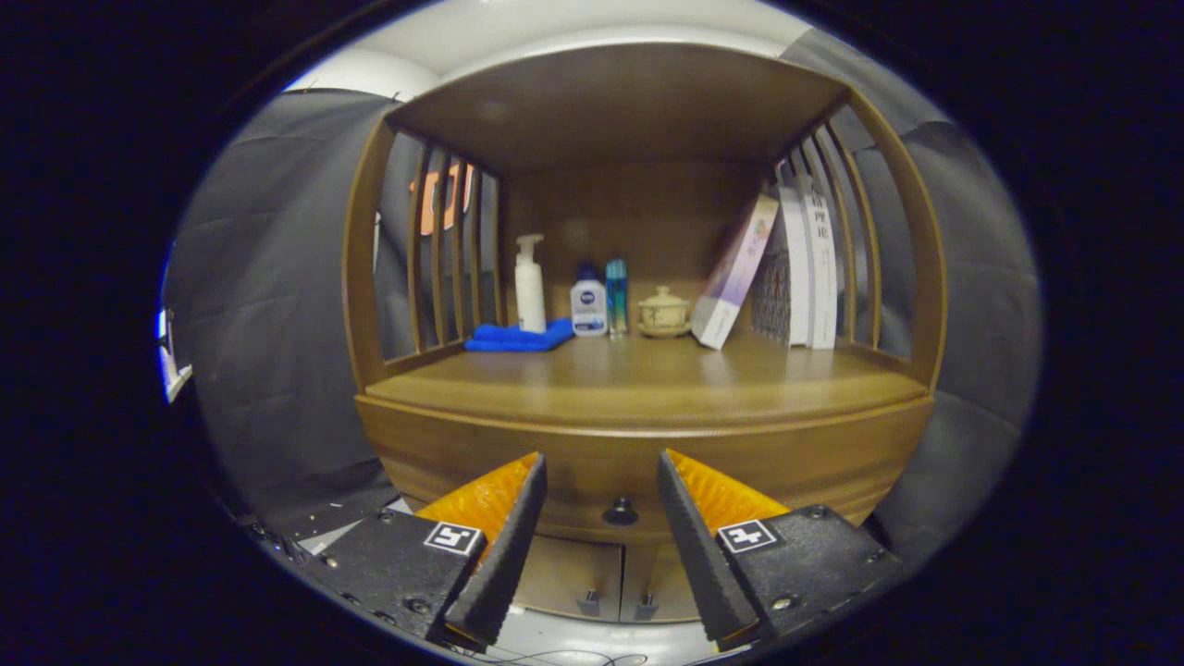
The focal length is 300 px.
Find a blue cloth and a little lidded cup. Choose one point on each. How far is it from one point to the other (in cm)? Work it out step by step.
Blue cloth: pixel (518, 337), depth ~ 40.8 cm
Little lidded cup: pixel (663, 312), depth ~ 43.4 cm
Gap across the image ~ 21.3 cm
Depth gap = 43.4 - 40.8 = 2.6 cm
Straight-line distance = sqrt(gap across the image**2 + depth gap**2) = sqrt(21.3**2 + 2.6**2) = 21.5 cm
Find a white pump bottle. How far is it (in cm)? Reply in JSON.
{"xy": [529, 286], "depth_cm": 46.6}
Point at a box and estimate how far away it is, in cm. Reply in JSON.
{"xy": [735, 273], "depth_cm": 33.7}
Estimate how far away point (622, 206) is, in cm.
49.0
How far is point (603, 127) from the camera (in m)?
0.328
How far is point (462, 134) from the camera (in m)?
0.291
